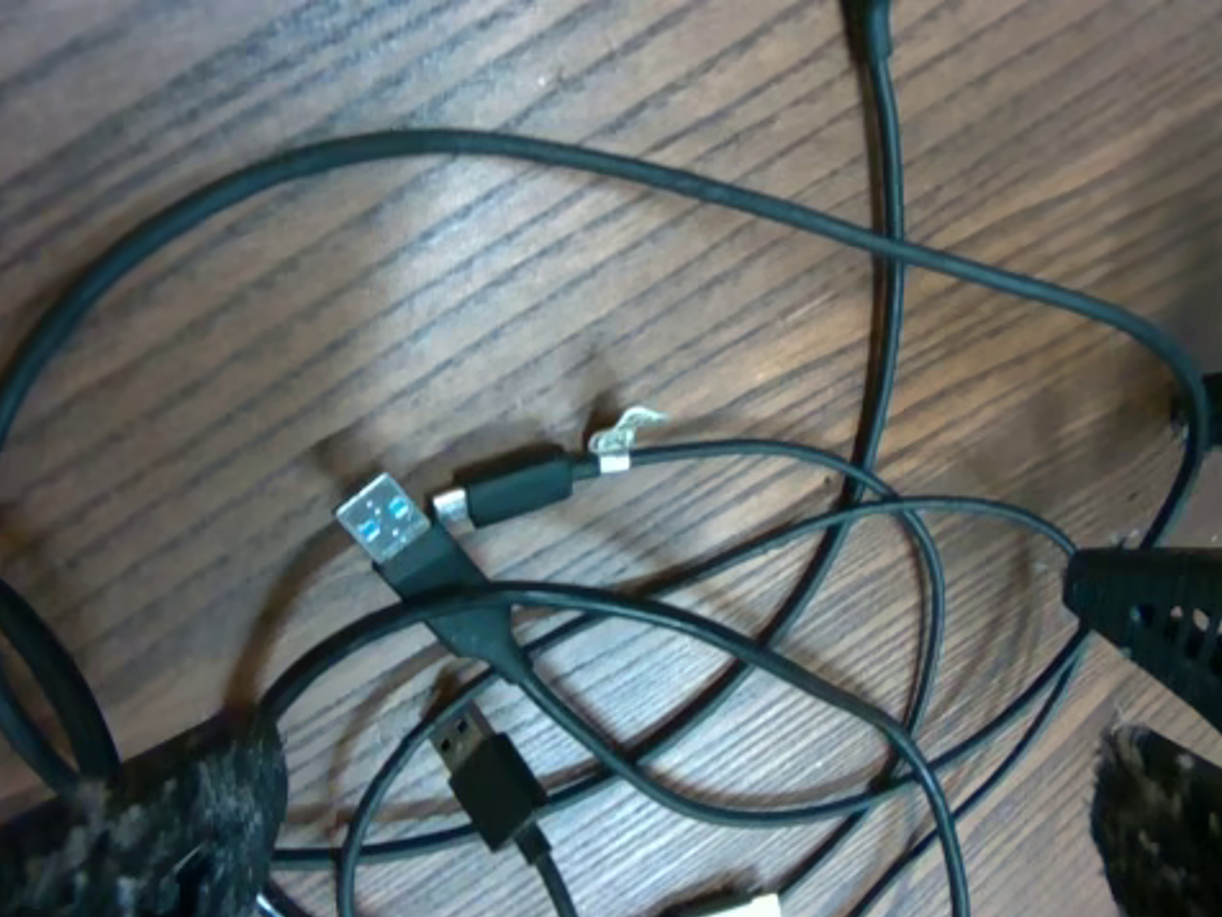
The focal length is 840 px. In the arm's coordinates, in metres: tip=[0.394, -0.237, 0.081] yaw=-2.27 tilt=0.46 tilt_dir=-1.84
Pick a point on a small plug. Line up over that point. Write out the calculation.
Small plug: at (519, 486)
Where the gripper would land: (520, 522)
Gap right in the picture ≈ -0.002 m
Gap up in the picture ≈ 0.010 m
Picture right, in the arm's axes = (cos(yaw), sin(yaw)) = (cos(-2.27), sin(-2.27)) = (-0.644, -0.765)
Picture up, in the arm's axes = (-sin(yaw), cos(yaw)) = (0.765, -0.644)
Move = gap right · picture right + gap up · picture up = -0.002 · (-0.644, -0.765) + 0.010 · (0.765, -0.644) = (0.009, -0.005) m
Target = tip + move = (0.394, -0.237) + (0.009, -0.005) = (0.403, -0.242) m
Distance to move = √(0.009² + (-0.005)²) = 0.010 m
Already lined up (within 0.02 m)? 0.010 < 0.02, so yes
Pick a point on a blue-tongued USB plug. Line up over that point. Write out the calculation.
Blue-tongued USB plug: at (386, 527)
Where the gripper would land: (520, 522)
Gap right in the picture ≈ -0.026 m
Gap up in the picture ≈ 0.007 m
Picture right, in the arm's axes = (cos(yaw), sin(yaw)) = (cos(-2.27), sin(-2.27)) = (-0.644, -0.765)
Picture up, in the arm's axes = (-sin(yaw), cos(yaw)) = (0.765, -0.644)
Move = gap right · picture right + gap up · picture up = -0.026 · (-0.644, -0.765) + 0.007 · (0.765, -0.644) = (0.022, 0.015) m
Target = tip + move = (0.394, -0.237) + (0.022, 0.015) = (0.416, -0.222) m
Distance to move = √(0.022² + 0.015²) = 0.027 m
Already lined up (within 0.02 m)? 0.027 ≥ 0.02, so no
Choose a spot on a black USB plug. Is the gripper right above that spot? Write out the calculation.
Black USB plug: at (481, 766)
Where the gripper would land: (520, 522)
Gap right in the picture ≈ -0.014 m
Gap up in the picture ≈ -0.046 m
Picture right, in the arm's axes = (cos(yaw), sin(yaw)) = (cos(-2.27), sin(-2.27)) = (-0.644, -0.765)
Picture up, in the arm's axes = (-sin(yaw), cos(yaw)) = (0.765, -0.644)
Move = gap right · picture right + gap up · picture up = -0.014 · (-0.644, -0.765) + (-0.046) · (0.765, -0.644) = (-0.026, 0.040) m
Target = tip + move = (0.394, -0.237) + (-0.026, 0.040) = (0.368, -0.197) m
Distance to move = √((-0.026)² + 0.040²) = 0.048 m
Lined up (within 0.02 m)? 0.048 ≥ 0.02, so no
